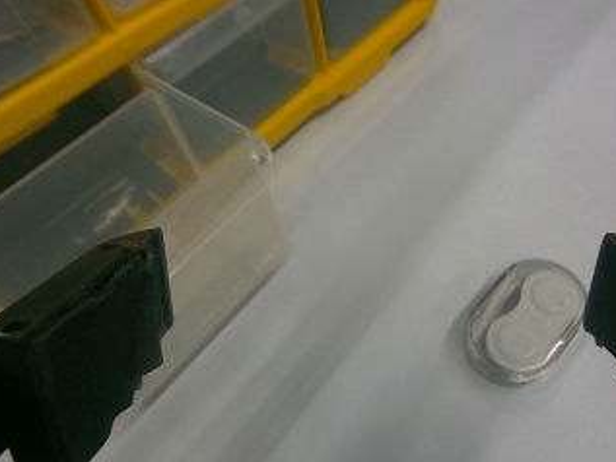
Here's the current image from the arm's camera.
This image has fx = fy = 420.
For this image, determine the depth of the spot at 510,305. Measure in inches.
7.5 in or so.
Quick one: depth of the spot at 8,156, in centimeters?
Depth: 19.3 cm.
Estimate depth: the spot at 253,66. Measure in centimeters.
Depth: 25.9 cm.
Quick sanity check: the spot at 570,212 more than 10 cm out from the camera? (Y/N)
Y
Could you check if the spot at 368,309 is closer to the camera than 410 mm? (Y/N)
Y
